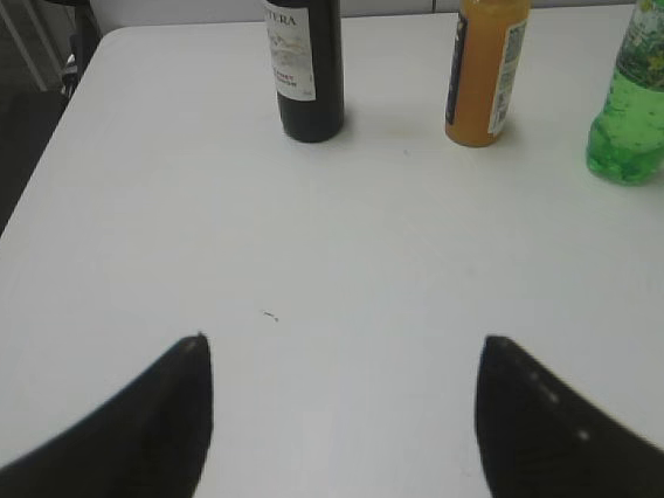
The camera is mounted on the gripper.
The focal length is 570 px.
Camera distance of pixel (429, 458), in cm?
34.3 cm

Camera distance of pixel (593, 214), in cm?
45.5 cm

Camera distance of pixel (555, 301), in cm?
40.6 cm

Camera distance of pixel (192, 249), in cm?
44.7 cm

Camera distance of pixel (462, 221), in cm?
45.8 cm

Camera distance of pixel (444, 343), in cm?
39.0 cm

